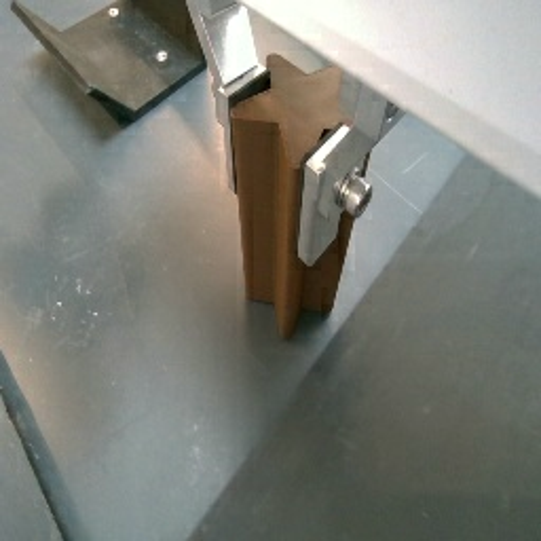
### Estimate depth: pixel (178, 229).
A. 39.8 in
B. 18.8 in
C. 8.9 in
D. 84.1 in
C

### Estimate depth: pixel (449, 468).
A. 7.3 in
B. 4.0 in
B

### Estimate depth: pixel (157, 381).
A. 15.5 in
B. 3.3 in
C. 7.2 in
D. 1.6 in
C

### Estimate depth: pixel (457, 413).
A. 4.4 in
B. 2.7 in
A

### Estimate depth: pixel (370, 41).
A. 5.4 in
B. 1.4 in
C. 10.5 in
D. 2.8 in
D

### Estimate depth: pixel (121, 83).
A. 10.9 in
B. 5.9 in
A

